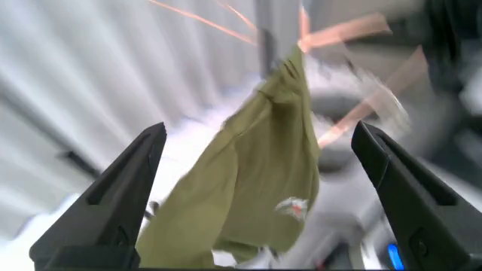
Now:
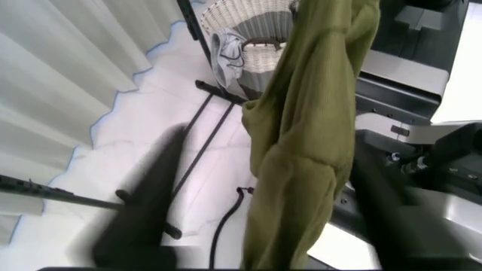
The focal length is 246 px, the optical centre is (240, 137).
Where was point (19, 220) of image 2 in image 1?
[69, 195]
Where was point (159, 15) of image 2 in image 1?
[241, 65]
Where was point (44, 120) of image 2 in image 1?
[123, 122]
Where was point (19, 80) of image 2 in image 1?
[120, 87]
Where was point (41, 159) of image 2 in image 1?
[106, 152]
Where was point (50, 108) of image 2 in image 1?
[130, 113]
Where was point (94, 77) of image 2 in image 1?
[172, 99]
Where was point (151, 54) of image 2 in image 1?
[223, 94]
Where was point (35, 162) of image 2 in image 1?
[101, 153]
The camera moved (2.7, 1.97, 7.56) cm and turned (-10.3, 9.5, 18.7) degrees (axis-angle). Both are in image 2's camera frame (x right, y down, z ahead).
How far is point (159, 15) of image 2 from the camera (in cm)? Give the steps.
In image 1: (241, 65)
Lens distortion: small
Corrected for the turn = (241, 65) rotated by (10.3, -9.5, -18.7) degrees = (166, 23)
Disparity in y = 23 - 15 = 8 px, too small to triangulate
Estimated depth ≈ 147.0 cm
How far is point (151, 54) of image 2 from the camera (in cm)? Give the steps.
In image 1: (223, 94)
Lens distortion: small
Corrected for the turn = (223, 94) rotated by (10.3, -9.5, -18.7) degrees = (158, 60)
Disparity in x = 158 - 151 = 7 px, too small to triangulate
Estimated depth ≈ 157.4 cm
